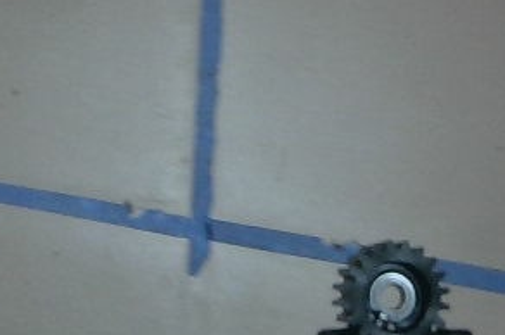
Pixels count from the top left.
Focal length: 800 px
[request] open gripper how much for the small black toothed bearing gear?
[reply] 0.022 m
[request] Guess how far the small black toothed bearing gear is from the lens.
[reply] 0.166 m
